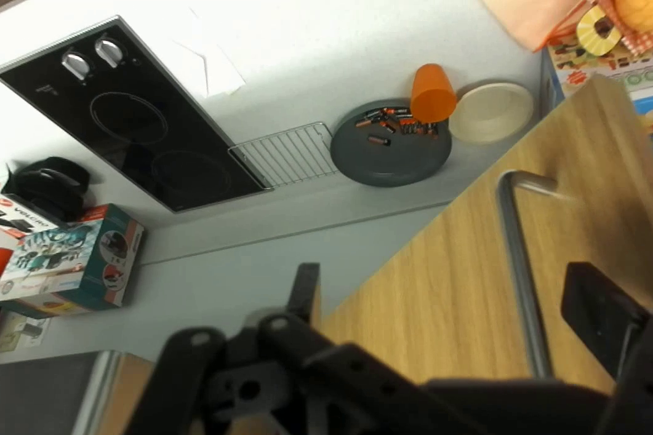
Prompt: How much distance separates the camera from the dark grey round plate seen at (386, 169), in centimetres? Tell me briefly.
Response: It's roughly 100.9 cm from the lens.

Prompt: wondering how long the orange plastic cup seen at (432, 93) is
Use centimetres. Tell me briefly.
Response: close to 10.2 cm

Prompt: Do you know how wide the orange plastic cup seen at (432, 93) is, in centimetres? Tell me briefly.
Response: 7.3 cm wide.

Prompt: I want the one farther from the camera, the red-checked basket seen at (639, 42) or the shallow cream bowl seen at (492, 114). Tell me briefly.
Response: That's the shallow cream bowl.

